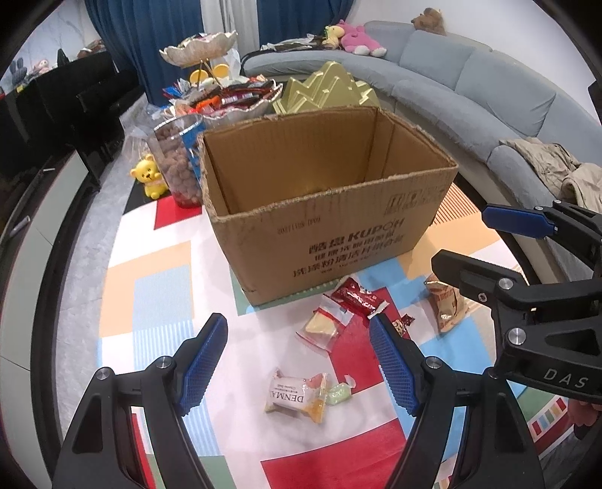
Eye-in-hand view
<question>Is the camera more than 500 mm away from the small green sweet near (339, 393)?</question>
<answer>no</answer>
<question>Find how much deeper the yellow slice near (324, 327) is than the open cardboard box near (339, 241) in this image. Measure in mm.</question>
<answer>34 mm</answer>
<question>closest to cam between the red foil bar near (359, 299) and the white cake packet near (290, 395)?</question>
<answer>the white cake packet</answer>
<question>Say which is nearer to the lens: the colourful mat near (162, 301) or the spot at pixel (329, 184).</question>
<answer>the colourful mat near (162, 301)</answer>
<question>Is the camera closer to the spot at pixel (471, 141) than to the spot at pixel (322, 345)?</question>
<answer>no</answer>
